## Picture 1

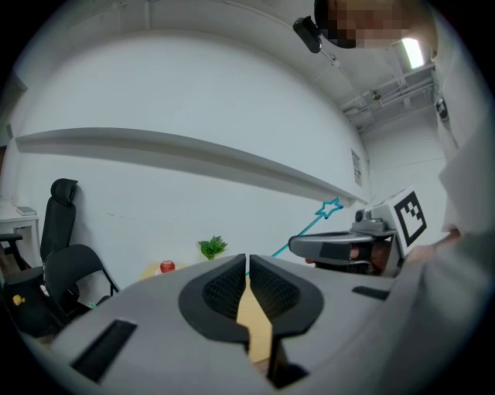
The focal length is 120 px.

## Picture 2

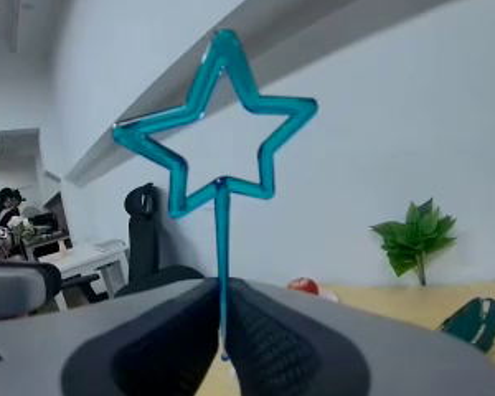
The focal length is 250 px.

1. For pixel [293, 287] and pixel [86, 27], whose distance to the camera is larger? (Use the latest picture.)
Pixel [86, 27].
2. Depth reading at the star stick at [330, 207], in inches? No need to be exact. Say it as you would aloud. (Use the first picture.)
Fifty-one inches.
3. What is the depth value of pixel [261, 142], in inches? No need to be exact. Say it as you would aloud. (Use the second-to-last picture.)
Twenty-nine inches.
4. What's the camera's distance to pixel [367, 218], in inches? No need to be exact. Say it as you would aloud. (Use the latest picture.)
Twenty-four inches.
